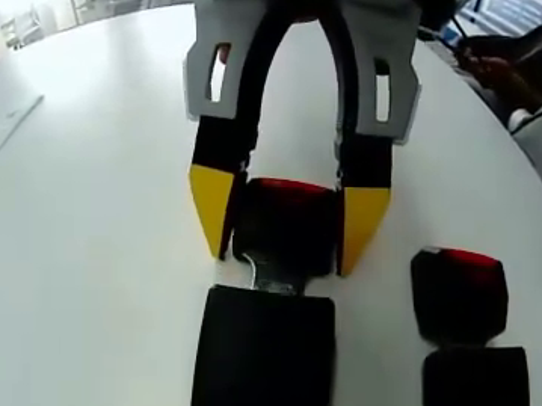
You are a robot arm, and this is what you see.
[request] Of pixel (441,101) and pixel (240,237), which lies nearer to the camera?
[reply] I'd say pixel (240,237).
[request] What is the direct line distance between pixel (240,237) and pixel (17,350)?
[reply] About 0.145 m apart.
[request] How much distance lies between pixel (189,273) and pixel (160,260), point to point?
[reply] Roughly 0.020 m in a straight line.
